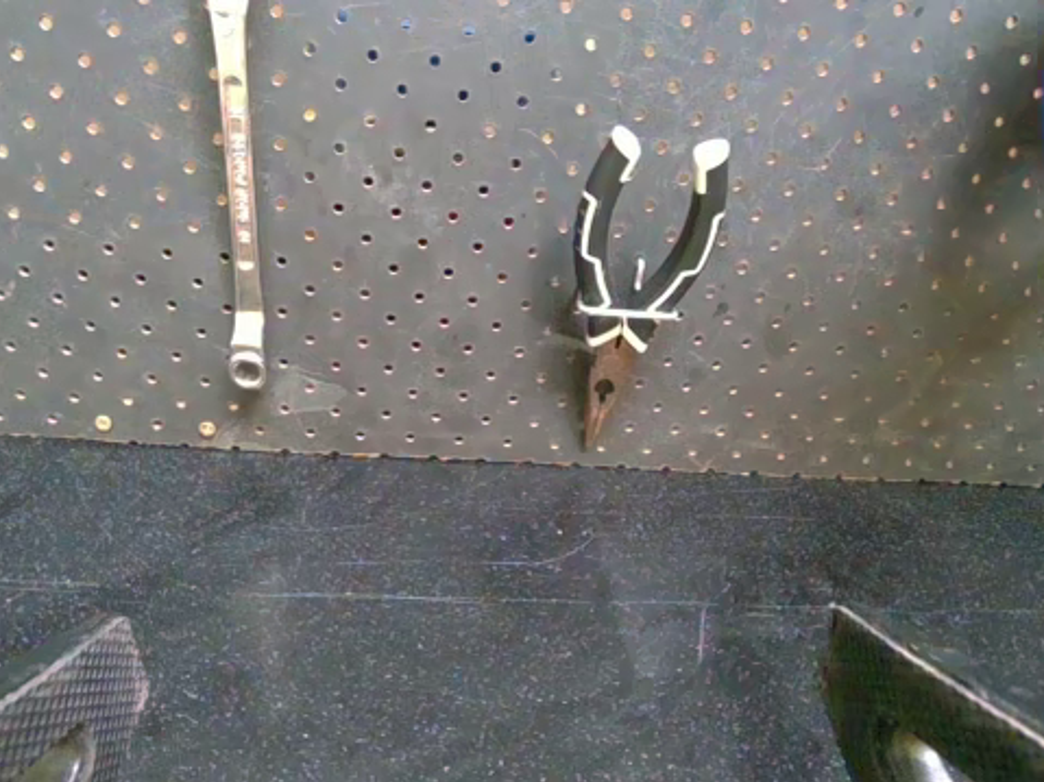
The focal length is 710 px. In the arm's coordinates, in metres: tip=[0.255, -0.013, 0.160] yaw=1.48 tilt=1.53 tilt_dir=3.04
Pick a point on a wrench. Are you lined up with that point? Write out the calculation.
Wrench: pixel (236, 197)
Going straight down, the gripper lands: below the picture
Gap right in the picture ≈ -0.115 m
Gap up in the picture ≈ 0.236 m
Picture right, in the arm's axes = (cos(yaw), sin(yaw)) = (cos(1.48), sin(1.48)) = (0.091, 0.996)
Picture up, in the arm's axes = (-sin(yaw), cos(yaw)) = (-0.996, 0.091)
Move = gap right × picture right + gap up × picture up = -0.115 × (0.091, 0.996) + 0.236 × (-0.996, 0.091) = (-0.246, -0.093) m
Goal = tip + move = (0.255, -0.013) + (-0.246, -0.093) = (0.009, -0.106) m
Length of the move = √((-0.246)² + (-0.093)²) = 0.263 m
Lined up (within 0.02 m)? 0.263 ≥ 0.02, so no
